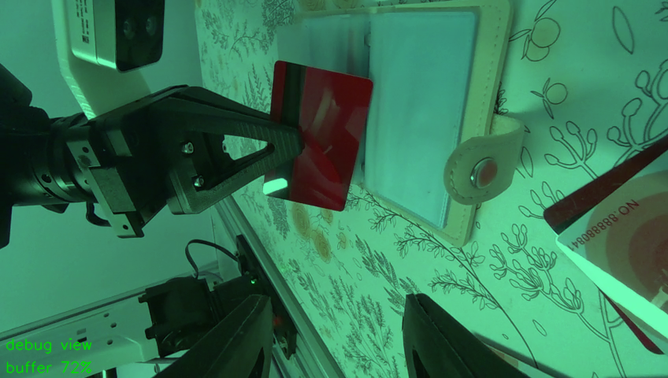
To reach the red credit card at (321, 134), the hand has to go left.
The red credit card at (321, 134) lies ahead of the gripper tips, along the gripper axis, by 5in.
